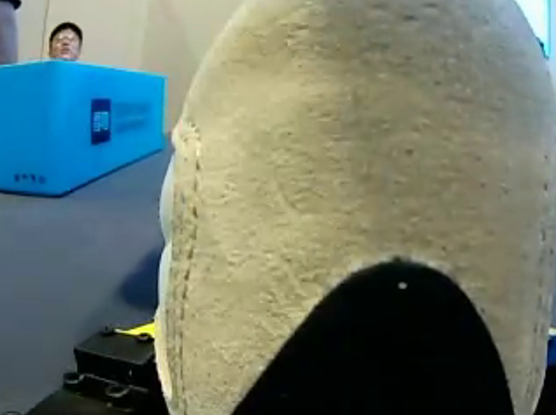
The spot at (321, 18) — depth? about 5.9cm
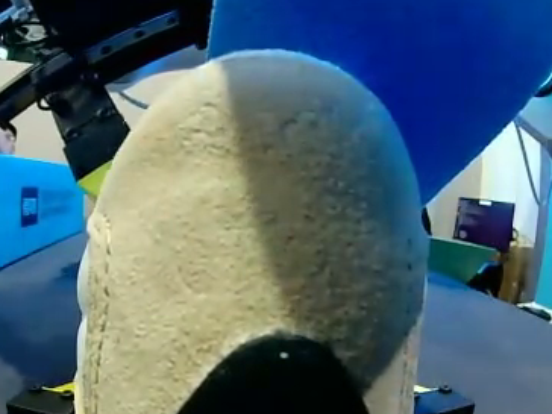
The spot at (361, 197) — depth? about 5.8cm
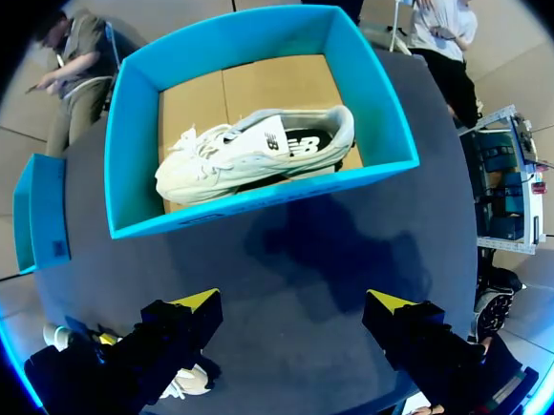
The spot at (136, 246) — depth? about 32.1cm
